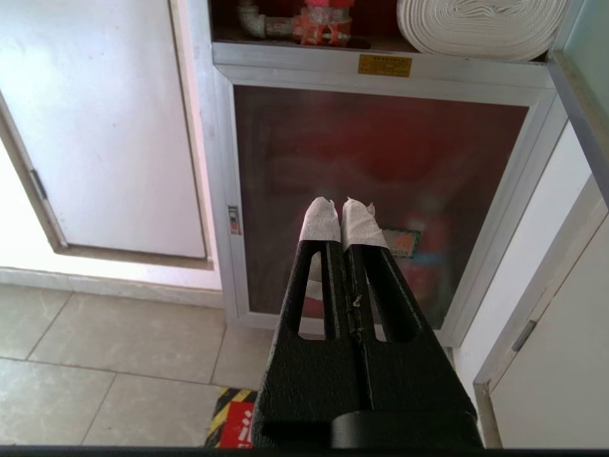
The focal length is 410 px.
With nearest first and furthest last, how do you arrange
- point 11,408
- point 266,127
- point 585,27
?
point 585,27 < point 266,127 < point 11,408

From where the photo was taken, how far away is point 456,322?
1.137 meters

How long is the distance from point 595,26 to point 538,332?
0.560m

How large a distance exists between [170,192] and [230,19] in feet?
1.948

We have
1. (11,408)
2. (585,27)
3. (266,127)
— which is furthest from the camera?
(11,408)

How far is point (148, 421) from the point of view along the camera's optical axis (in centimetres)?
115.8

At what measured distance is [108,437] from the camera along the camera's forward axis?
112.6cm

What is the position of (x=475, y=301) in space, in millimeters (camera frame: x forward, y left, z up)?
(1068, -447, -190)

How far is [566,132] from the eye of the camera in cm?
73.6

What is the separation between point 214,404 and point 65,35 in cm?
105.2

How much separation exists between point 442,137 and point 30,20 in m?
0.971

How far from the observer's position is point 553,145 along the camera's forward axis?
2.510 ft

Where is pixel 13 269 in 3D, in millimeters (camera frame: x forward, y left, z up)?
(1471, 1059, -149)

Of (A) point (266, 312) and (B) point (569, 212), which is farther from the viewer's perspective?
(A) point (266, 312)

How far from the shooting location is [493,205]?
876 millimetres

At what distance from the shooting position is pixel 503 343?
933 mm

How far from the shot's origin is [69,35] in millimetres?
957

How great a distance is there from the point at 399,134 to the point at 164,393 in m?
1.005

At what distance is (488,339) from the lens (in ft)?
3.307

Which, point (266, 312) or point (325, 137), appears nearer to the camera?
point (325, 137)

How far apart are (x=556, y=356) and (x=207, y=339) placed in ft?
3.354

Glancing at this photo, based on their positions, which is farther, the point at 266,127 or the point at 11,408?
the point at 11,408

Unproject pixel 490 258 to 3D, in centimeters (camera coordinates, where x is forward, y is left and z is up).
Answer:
(96.9, -44.2, -7.1)
